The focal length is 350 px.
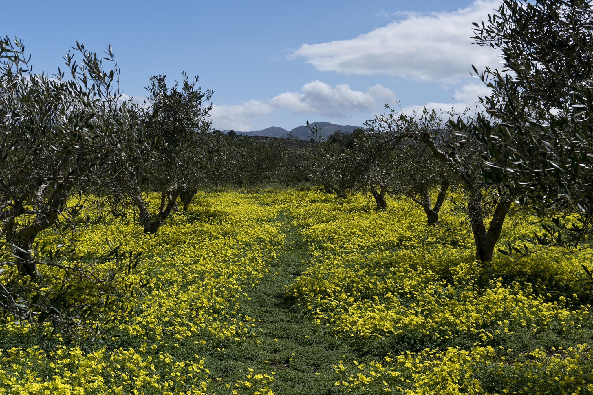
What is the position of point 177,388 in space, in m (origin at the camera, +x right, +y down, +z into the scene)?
(-2.25, 3.61, 6.70)

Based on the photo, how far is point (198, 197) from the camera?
34781mm

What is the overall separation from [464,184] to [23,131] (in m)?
7.87

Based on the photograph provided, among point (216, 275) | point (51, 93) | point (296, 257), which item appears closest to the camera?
point (51, 93)

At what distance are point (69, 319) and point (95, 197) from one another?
4.38 meters

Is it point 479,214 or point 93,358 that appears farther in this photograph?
point 479,214

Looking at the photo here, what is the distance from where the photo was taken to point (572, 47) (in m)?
6.11

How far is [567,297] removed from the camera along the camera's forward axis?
1048 cm

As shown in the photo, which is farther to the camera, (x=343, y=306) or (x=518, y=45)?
(x=343, y=306)

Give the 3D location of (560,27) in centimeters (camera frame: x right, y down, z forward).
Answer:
(488, -314, 655)

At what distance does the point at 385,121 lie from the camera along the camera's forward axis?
42.0ft

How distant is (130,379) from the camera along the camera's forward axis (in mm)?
6742

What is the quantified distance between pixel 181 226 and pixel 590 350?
18.8 meters

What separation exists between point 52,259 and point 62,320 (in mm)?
859

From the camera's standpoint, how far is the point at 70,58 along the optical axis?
6.52 m

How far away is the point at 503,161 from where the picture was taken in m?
4.49

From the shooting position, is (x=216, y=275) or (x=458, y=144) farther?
(x=216, y=275)

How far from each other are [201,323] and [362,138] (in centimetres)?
1046

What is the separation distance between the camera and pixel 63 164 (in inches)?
196

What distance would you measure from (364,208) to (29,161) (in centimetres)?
2402

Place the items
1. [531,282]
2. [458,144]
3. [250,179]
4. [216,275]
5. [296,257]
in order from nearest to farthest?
[458,144]
[531,282]
[216,275]
[296,257]
[250,179]

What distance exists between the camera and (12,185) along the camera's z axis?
4.48 meters

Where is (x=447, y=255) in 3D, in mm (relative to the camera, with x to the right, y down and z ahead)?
(6249, 2380, 14625)
